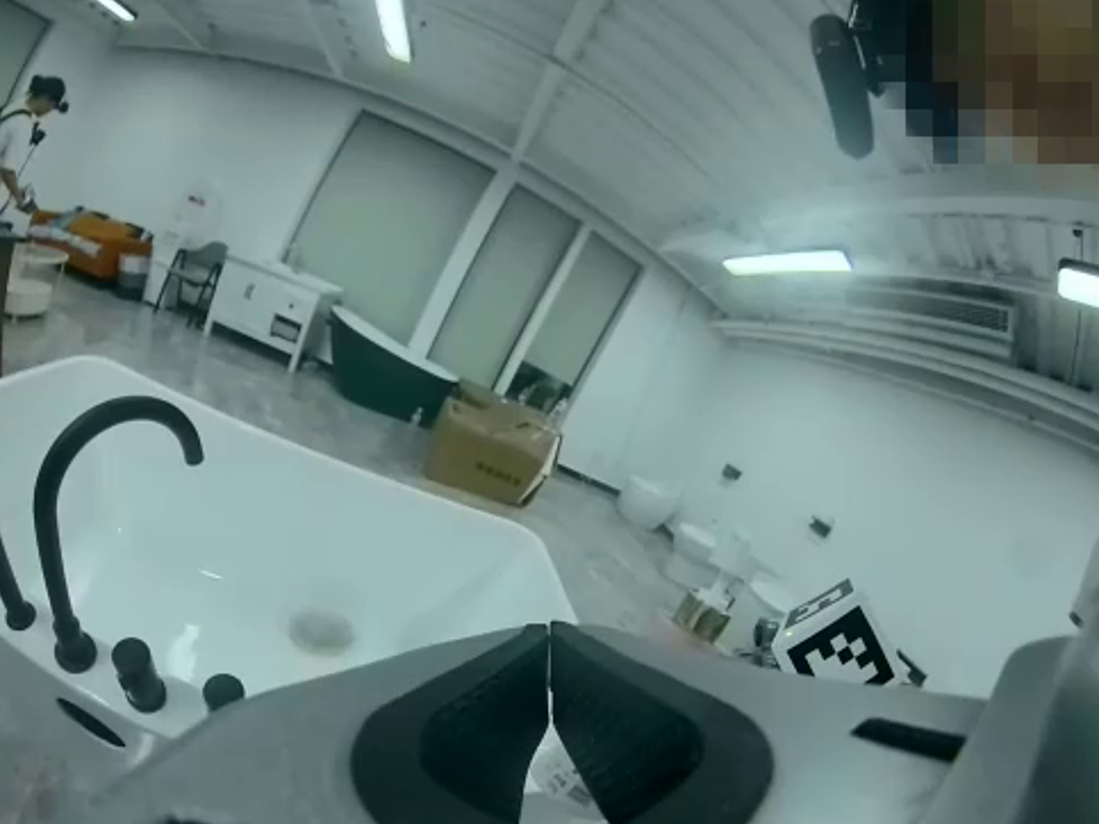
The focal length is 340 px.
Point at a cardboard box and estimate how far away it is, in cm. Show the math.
Pixel: (492, 449)
Edges: (435, 426), (553, 465)
Span in pixels = sqrt((553 - 435)^2 + (465 - 426)^2) = 124 px
Actual span: about 88.1 cm
Depth = focal length * actual span / span in pixels = 340 * 88.1 / 124 = 241.6 cm
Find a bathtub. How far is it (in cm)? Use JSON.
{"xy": [269, 563], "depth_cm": 79.3}
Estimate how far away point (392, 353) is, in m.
2.690
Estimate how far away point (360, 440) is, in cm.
230.0
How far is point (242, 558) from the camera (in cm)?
76.2
